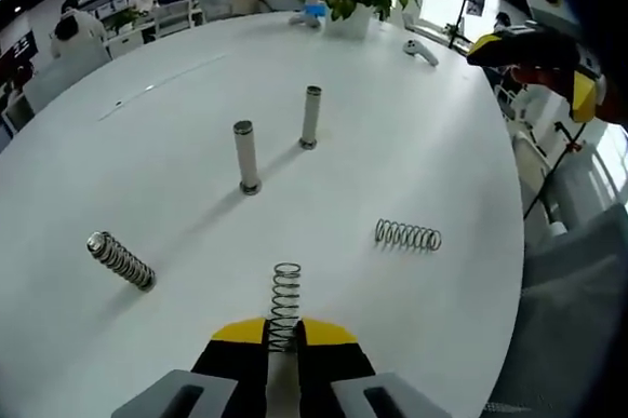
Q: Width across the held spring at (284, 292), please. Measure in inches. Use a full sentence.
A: From the image, the width of the held spring at (284, 292) is estimated at 0.6 in.
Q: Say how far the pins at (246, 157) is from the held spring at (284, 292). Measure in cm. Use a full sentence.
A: The estimated distance from the held spring at (284, 292) to the pins at (246, 157) is 8.8 cm.
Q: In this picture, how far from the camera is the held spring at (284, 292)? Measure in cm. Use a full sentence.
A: The held spring at (284, 292) has a depth from the camera of 13.2 cm.
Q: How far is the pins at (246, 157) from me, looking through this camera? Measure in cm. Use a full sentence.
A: The pins at (246, 157) is at a depth of 14.3 cm.
